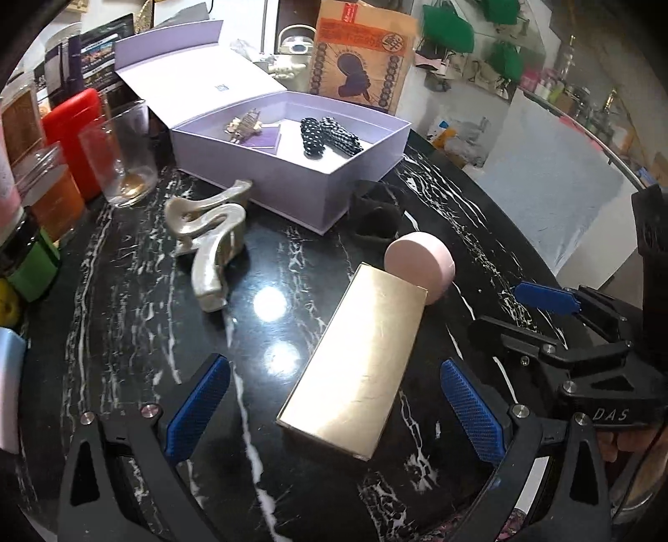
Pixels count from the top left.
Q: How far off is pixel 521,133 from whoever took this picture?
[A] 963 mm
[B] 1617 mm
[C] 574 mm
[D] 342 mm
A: [C]
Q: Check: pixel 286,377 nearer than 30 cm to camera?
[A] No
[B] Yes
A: [B]
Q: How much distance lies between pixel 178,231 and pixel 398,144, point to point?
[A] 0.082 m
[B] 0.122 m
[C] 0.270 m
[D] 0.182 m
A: [C]
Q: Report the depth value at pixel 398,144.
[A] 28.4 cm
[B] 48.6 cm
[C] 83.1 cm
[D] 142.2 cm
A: [A]
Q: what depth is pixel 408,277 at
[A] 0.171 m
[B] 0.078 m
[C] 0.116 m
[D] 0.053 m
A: [A]
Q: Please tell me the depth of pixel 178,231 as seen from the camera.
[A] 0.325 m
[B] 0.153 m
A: [B]
